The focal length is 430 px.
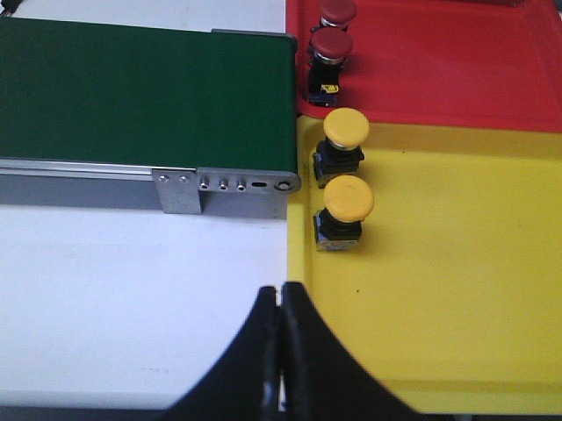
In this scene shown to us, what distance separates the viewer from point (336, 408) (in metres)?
0.062

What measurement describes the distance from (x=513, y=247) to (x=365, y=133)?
0.174 metres

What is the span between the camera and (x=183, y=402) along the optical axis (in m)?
0.065

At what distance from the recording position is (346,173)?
38.8 cm

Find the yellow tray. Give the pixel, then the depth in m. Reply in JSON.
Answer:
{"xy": [457, 264], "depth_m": 0.376}

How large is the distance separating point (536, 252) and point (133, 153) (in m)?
0.353

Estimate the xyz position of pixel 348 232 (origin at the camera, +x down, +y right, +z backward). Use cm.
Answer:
(2.6, 5.6, -34.7)

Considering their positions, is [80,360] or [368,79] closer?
[80,360]

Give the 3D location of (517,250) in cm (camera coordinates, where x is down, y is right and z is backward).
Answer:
(4.4, 21.2, -38.7)

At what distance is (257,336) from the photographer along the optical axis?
3.36 inches

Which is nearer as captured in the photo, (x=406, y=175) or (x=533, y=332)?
(x=533, y=332)

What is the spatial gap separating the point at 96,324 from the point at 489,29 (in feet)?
1.776

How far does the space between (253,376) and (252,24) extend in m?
0.502

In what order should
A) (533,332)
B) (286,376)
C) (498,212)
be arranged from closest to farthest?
(286,376) < (533,332) < (498,212)

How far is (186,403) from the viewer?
65 mm

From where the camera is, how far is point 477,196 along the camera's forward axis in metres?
0.413

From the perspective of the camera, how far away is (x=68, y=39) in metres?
0.379

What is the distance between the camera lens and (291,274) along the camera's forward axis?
0.339 meters

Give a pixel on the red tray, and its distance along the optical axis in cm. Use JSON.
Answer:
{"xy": [457, 61], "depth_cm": 50.3}
